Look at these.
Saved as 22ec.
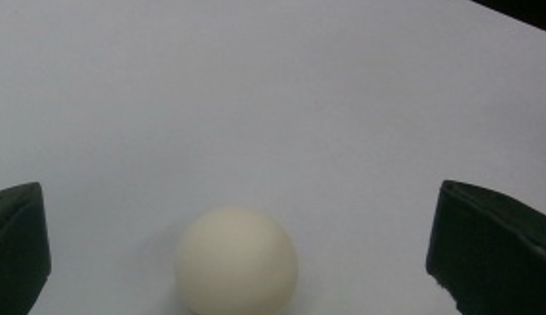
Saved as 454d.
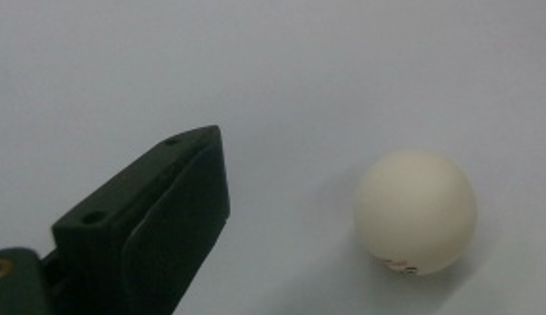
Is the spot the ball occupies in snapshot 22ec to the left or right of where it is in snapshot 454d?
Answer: left
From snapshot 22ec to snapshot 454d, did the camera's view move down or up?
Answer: down
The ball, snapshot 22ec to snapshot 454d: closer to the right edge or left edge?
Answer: right edge
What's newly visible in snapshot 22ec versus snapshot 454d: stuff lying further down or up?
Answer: up
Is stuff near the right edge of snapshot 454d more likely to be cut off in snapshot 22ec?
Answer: no
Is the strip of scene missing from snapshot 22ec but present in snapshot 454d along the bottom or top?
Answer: bottom
